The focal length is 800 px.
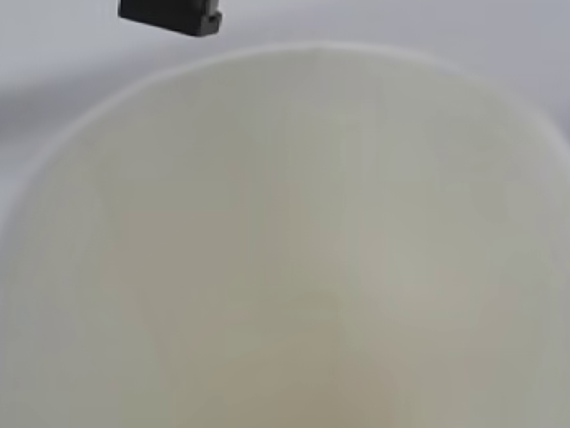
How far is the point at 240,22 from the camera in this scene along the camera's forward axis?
501 millimetres

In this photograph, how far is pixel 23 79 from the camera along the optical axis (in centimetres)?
49.5

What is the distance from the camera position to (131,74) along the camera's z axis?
47.0 centimetres

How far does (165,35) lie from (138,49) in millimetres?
22

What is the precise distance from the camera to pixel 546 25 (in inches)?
16.34

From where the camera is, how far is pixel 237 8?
51.9 cm

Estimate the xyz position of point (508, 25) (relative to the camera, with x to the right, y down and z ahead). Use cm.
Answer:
(11.9, -10.0, 42.4)

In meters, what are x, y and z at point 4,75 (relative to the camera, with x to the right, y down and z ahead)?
(-0.171, -0.084, 0.506)

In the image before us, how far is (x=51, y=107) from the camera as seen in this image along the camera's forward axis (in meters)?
0.454

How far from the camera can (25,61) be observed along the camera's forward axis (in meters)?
0.519

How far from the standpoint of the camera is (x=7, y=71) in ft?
1.675

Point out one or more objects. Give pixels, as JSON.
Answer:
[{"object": "cup", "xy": [299, 360]}]
